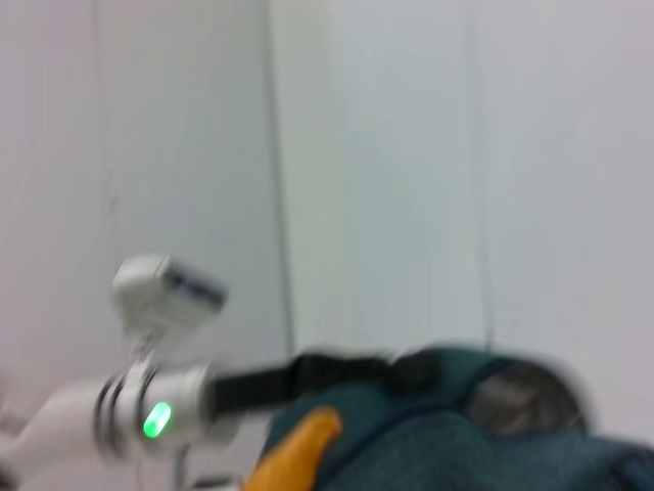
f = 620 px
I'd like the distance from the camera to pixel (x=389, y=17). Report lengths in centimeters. ~81.9cm
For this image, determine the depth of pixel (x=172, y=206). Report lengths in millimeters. ~1317mm
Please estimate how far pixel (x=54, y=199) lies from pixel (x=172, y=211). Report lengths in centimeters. ~23.1cm
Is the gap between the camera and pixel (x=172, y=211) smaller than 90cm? no
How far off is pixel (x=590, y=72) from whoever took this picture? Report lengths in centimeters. ~52.9cm
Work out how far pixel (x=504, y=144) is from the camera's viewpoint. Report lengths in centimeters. ~64.5cm
